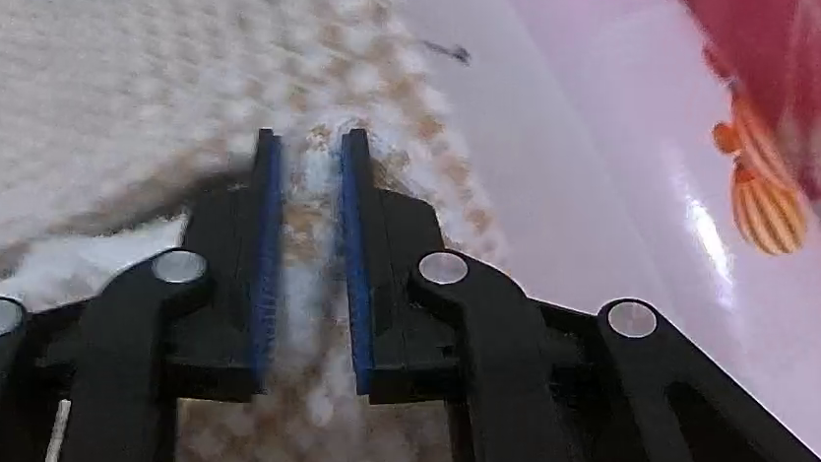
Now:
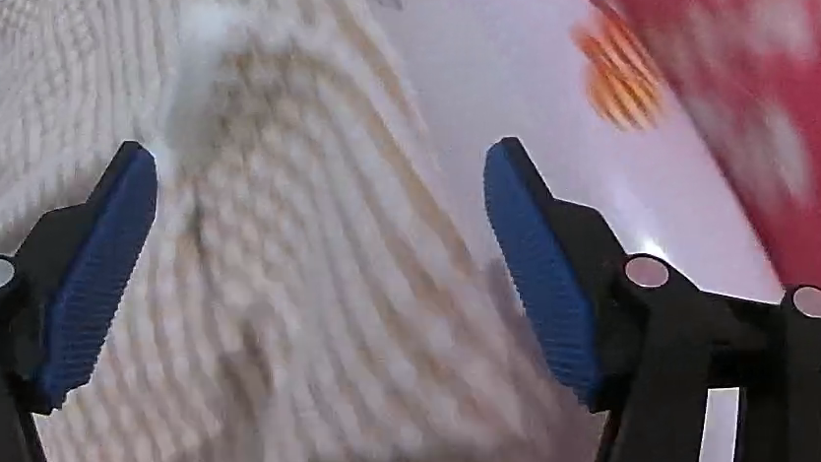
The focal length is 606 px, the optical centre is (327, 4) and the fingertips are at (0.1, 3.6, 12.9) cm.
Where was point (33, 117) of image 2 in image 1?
out of view
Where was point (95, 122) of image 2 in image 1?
[44, 162]
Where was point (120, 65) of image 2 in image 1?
[80, 93]
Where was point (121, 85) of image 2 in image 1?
[80, 119]
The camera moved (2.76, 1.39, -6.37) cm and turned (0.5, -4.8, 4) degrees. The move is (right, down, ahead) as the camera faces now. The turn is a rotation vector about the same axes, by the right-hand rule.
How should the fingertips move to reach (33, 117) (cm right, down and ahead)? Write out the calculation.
Match in image 1: out of view, so can't triangulate
Depth by eye ≈ 30.5 cm
Right of the camera ≈ -16.4 cm
Down from the camera ≈ 6.3 cm
Offset = (right, down, depth) − fingertips = (-16.4, 6.3, 30.5) − (0.1, 3.6, 12.9) = (-16.5, 2.7, 17.6) cm
If I closed now, would that point be between the fingertips? no
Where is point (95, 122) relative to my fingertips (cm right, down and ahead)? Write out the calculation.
Match in image 1: (44, 162)
Lens distortion: too large to triangulate
Depth by eye ≈ 26.0 cm
Right of the camera ≈ -10.6 cm
Down from the camera ≈ 5.4 cm
Offset = (right, down, depth) − fingertips = (-10.6, 5.4, 26.0) − (0.1, 3.6, 12.9) = (-10.7, 1.8, 13.1) cm
If I closed now, would that point be between the fingertips? no
